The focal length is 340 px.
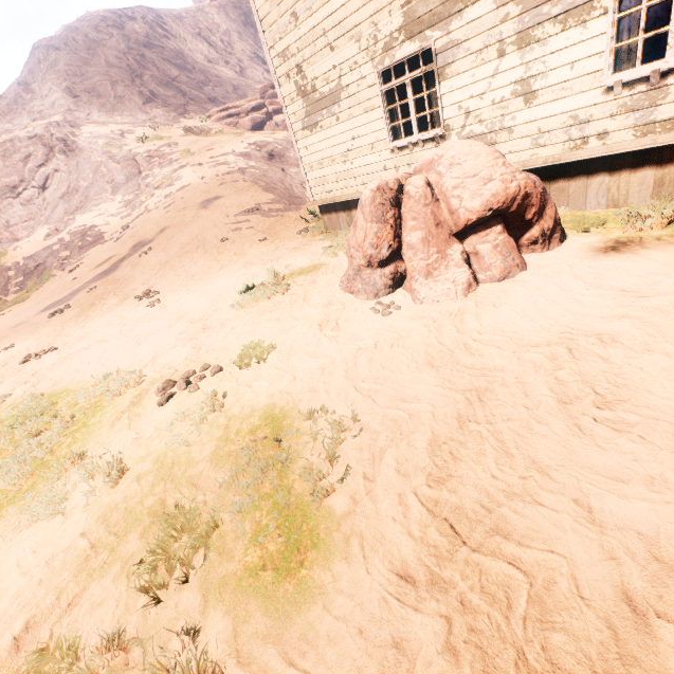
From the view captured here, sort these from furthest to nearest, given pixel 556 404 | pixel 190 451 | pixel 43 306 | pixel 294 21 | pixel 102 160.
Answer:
pixel 102 160
pixel 43 306
pixel 294 21
pixel 190 451
pixel 556 404

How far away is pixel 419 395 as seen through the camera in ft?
10.5

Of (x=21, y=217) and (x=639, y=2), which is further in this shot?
(x=21, y=217)

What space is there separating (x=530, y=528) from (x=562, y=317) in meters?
2.41

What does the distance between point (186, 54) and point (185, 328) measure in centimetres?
5498

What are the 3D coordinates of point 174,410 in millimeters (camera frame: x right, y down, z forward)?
(-2023, 906, 4201)

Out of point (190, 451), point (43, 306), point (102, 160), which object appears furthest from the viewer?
point (102, 160)

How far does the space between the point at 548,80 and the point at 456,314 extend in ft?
14.6

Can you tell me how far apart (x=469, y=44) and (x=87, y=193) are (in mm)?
26876

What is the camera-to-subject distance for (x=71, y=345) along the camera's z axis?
7885 mm

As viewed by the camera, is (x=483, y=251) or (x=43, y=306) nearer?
(x=483, y=251)

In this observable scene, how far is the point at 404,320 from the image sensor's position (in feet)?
14.8

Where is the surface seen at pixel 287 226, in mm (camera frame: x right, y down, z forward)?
(-2066, -4570, 14052)

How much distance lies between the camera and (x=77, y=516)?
10.1ft

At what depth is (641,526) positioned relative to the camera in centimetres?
184

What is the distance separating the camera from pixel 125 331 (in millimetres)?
7800

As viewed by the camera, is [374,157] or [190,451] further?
[374,157]

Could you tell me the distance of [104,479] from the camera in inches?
133

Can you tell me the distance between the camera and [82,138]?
27.1 metres

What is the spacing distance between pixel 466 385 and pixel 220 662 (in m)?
2.61

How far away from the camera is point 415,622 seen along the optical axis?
174 cm

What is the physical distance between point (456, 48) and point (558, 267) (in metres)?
4.55

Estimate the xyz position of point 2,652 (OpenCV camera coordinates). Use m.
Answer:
(-2.18, 2.06, 2.21)
